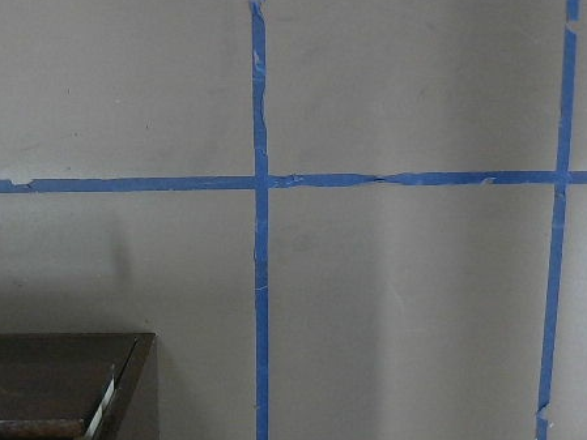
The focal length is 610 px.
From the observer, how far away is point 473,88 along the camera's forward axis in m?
0.478

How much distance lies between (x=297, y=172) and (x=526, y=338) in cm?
23.4

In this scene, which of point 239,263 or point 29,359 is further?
point 239,263

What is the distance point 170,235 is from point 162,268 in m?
0.027

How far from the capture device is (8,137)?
1.458 ft

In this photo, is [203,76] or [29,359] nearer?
[29,359]

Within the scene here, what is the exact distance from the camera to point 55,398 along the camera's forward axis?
348 millimetres

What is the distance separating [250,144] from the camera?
46.5cm

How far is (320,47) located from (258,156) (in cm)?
9.3

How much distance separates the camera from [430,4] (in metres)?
0.466

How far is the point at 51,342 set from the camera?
0.446 m

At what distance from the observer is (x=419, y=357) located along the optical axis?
19.78 inches

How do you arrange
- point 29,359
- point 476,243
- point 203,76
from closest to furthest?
point 29,359 < point 203,76 < point 476,243

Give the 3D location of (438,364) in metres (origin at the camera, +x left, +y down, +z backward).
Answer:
(-0.119, 0.119, -0.505)

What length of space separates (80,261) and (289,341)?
0.581 ft

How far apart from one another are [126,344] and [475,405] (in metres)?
0.291

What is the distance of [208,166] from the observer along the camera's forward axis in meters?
0.463

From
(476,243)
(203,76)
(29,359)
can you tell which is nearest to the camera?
(29,359)

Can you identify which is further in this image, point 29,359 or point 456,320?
point 456,320

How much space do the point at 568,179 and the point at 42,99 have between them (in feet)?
1.342

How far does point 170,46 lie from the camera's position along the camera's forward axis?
449 mm

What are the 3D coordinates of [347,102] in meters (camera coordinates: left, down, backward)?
(-0.040, -0.089, -0.469)

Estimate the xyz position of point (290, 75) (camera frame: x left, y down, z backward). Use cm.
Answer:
(0.2, -10.9, -46.1)
